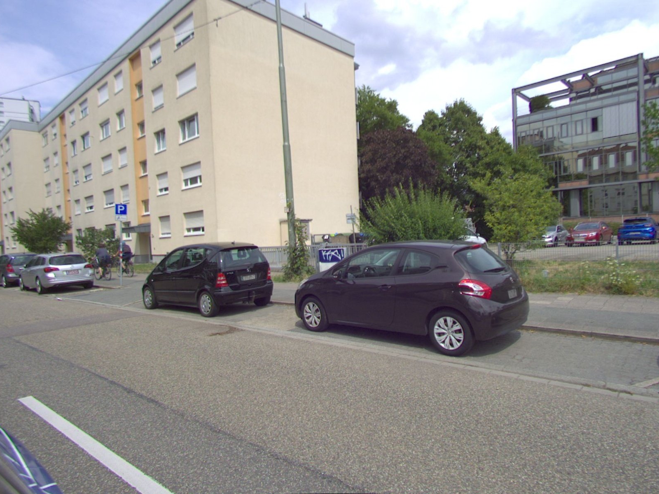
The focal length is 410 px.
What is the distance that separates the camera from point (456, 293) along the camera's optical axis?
5.13 meters

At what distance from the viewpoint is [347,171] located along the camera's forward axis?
30795mm

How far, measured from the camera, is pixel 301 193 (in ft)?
90.0

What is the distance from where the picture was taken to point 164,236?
1079 inches

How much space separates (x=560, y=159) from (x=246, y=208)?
35.6 metres

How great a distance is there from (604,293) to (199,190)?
68.4 feet

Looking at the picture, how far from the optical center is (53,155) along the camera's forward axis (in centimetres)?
4516

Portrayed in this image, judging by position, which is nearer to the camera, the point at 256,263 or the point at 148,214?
the point at 256,263

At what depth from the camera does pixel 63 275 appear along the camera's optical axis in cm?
1557

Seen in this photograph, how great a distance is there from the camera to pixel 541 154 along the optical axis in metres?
44.3

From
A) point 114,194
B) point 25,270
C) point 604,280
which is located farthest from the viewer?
point 114,194

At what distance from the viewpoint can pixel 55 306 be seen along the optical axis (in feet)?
38.1

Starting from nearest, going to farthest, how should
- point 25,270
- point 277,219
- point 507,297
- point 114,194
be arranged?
point 507,297 → point 25,270 → point 277,219 → point 114,194

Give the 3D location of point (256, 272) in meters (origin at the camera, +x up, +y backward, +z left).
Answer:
(-0.55, -9.18, 1.61)

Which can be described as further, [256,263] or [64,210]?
[64,210]

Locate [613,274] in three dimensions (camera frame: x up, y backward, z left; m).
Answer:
(-0.64, -9.68, -6.83)

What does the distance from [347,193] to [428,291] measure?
1014 inches

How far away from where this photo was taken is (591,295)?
27.4ft

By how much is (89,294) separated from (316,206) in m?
16.5

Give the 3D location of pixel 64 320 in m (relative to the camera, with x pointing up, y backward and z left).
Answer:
(-1.55, -9.10, 5.75)

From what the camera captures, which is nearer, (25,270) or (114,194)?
(25,270)

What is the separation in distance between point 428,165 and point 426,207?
18.7 meters

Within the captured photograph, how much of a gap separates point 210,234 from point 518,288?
66.5ft
